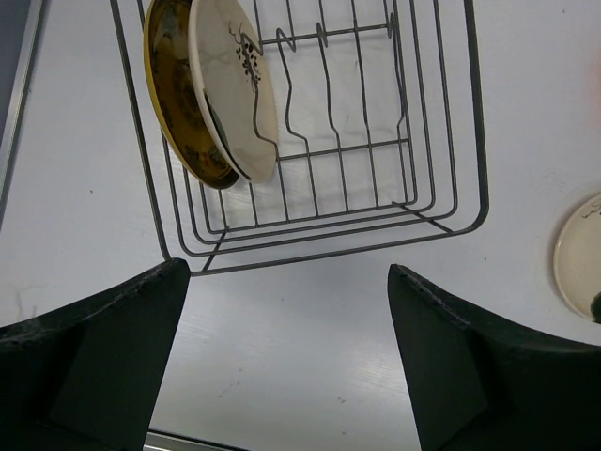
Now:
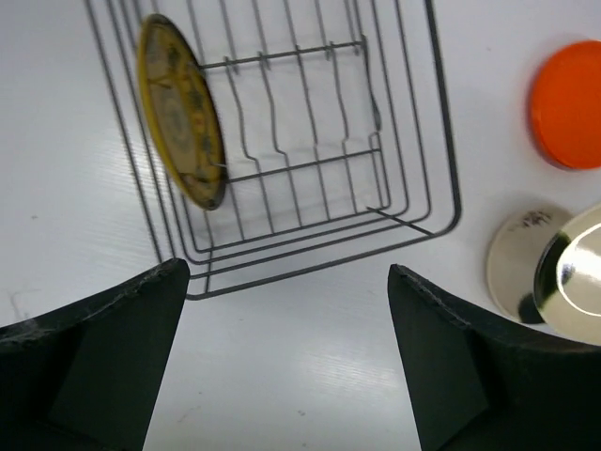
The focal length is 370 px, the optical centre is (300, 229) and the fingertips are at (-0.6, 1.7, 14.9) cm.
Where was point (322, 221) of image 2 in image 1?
[339, 212]
